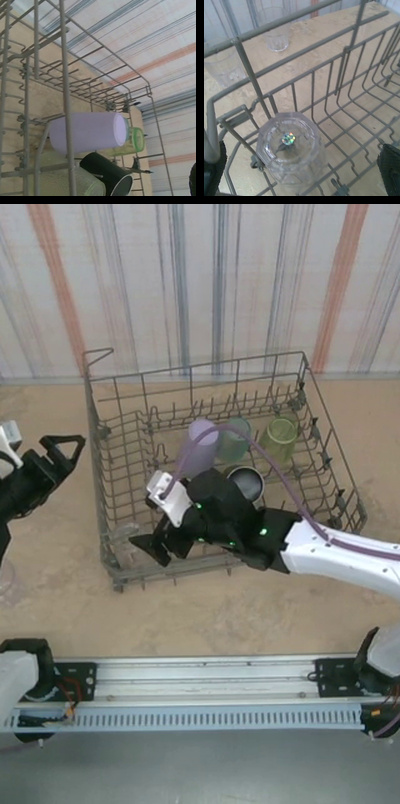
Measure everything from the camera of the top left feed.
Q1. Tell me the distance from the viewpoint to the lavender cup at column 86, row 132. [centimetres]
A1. Around 36.6 centimetres.

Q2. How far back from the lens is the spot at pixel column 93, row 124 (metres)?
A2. Roughly 0.367 metres.

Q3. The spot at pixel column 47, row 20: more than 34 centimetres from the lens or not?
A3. yep

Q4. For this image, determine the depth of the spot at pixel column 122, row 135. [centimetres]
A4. Its depth is about 36.6 centimetres.

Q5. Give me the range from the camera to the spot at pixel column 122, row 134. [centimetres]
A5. That's 36.8 centimetres.

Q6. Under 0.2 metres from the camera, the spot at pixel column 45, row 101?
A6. nope

